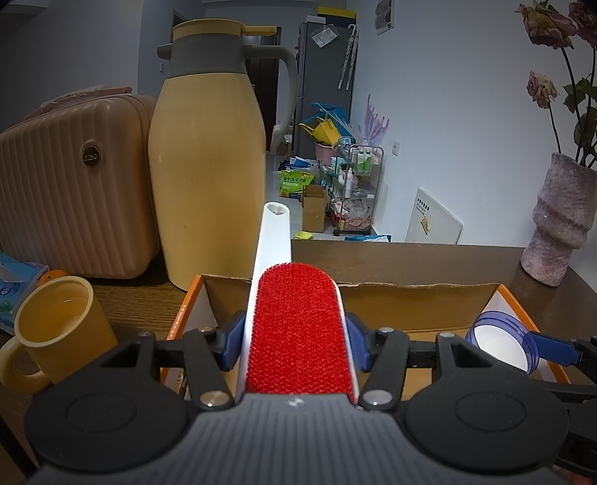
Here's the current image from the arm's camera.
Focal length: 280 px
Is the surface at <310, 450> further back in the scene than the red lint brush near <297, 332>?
no
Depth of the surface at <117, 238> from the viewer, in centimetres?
~28.2 centimeters
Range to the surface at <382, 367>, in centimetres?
~7.6 centimeters
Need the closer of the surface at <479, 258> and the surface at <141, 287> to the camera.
the surface at <141, 287>
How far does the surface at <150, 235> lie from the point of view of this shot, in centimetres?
~31.0 centimeters
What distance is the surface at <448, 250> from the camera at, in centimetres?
~46.3 centimeters
